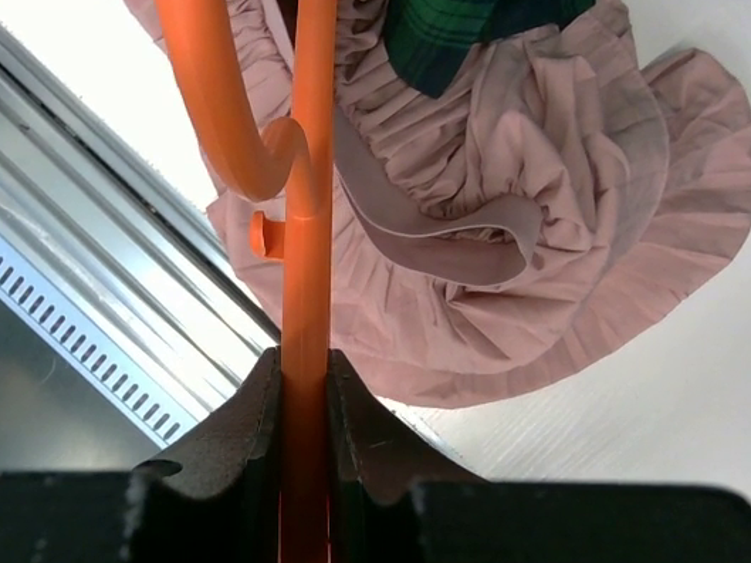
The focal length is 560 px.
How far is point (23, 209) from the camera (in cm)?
45.4
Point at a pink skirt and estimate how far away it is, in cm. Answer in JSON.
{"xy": [527, 216], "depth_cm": 31.2}
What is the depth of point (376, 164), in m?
0.37
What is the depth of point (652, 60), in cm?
38.1
